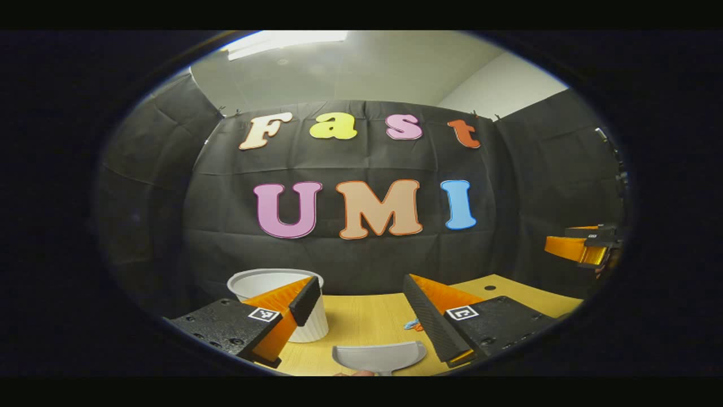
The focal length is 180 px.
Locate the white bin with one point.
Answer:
[282, 282]

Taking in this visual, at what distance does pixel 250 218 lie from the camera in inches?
25.12

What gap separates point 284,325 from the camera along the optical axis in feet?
0.23

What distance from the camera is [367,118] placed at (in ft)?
2.43

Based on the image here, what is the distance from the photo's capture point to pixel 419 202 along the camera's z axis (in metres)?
0.72

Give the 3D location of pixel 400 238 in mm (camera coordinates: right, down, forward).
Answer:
(159, 154, 699)

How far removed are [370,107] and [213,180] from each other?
0.85 metres

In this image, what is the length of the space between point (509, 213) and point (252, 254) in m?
1.33

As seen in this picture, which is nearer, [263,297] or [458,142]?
[263,297]

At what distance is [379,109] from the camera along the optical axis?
75.7cm

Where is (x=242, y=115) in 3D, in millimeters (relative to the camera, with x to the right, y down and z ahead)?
(-635, -547, 681)

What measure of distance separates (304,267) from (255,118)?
83.6 centimetres

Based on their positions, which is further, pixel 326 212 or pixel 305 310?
pixel 326 212

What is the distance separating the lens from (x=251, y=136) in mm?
675

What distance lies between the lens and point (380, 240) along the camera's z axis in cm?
69.2

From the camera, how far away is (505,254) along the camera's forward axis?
75.1 centimetres

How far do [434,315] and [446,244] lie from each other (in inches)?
29.17

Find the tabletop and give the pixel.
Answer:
(361,322)
